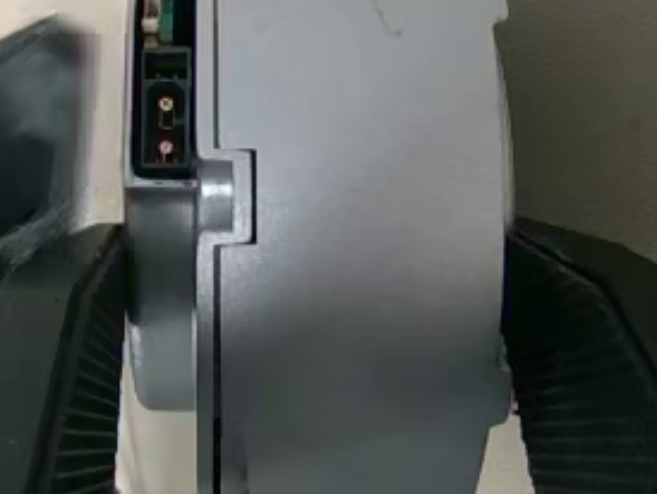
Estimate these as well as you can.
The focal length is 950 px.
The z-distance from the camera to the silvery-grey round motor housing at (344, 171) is 8.3 cm.
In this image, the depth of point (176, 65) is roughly 9.8 cm.
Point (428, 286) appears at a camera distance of 8.4 cm.
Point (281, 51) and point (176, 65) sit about 1.7 cm from each other.
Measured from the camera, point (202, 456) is 9.0 cm away.
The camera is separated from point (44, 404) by 6.7 cm.
